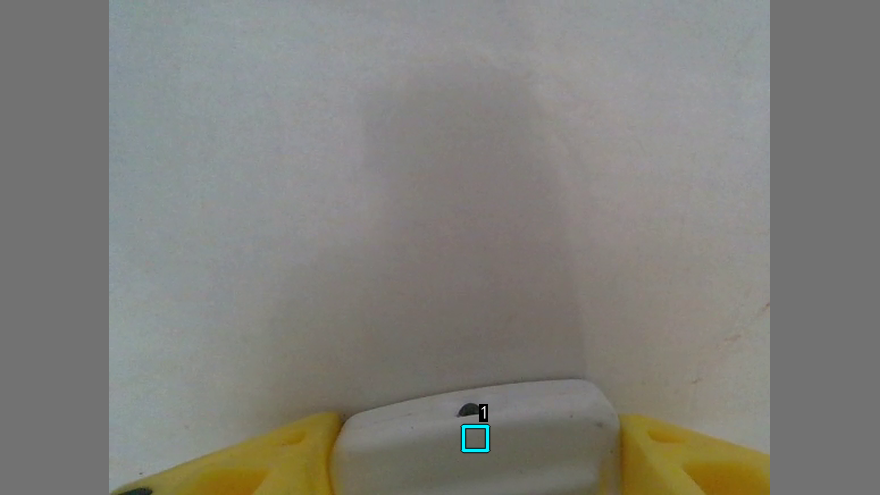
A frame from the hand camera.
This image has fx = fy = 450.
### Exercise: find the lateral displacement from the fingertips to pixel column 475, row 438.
Left 1 millimeter

